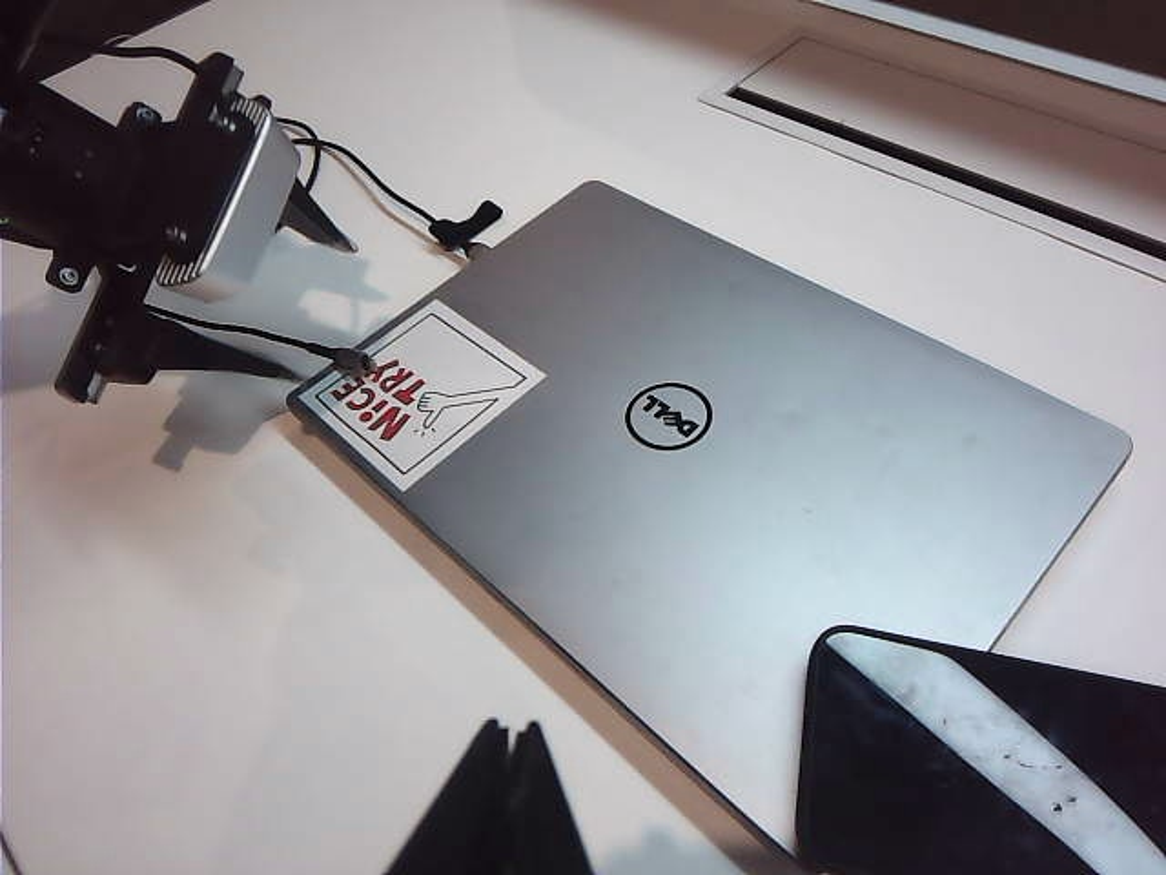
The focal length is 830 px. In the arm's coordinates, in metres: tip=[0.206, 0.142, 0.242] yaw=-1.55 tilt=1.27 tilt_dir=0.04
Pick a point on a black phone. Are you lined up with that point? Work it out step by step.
Black phone: pixel (953, 761)
Going straight down, the gripper lands: below the picture
Offset right in the picture ≈ 0.112 m
Offset up in the picture ≈ 0.066 m
Picture right, in the arm's axes = (cos(yaw), sin(yaw)) = (cos(-1.55), sin(-1.55)) = (0.021, -1.000)
Picture up, in the arm's axes = (-sin(yaw), cos(yaw)) = (1.000, 0.021)
Move = offset right × picture right + offset up × picture up = 0.112 × (0.021, -1.000) + 0.066 × (1.000, 0.021) = (0.068, -0.111) m
Goal = tip + move = (0.206, 0.142) + (0.068, -0.111) = (0.274, 0.031) m
Length of the move = √(0.068² + (-0.111)²) = 0.130 m
Lined up (within 0.02 m)? 0.130 ≥ 0.02, so no
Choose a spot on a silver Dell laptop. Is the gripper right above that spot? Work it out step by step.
Silver Dell laptop: pixel (698, 463)
Going straight down, the gripper lands: below the picture
Offset right in the picture ≈ 0.038 m
Offset up in the picture ≈ 0.197 m
Picture right, in the arm's axes = (cos(yaw), sin(yaw)) = (cos(-1.55), sin(-1.55)) = (0.021, -1.000)
Picture up, in the arm's axes = (-sin(yaw), cos(yaw)) = (1.000, 0.021)
Move = offset right × picture right + offset up × picture up = 0.038 × (0.021, -1.000) + 0.197 × (1.000, 0.021) = (0.198, -0.034) m
Goal = tip + move = (0.206, 0.142) + (0.198, -0.034) = (0.404, 0.108) m
Length of the move = √(0.198² + (-0.034)²) = 0.201 m
Lined up (within 0.02 m)? 0.201 ≥ 0.02, so no
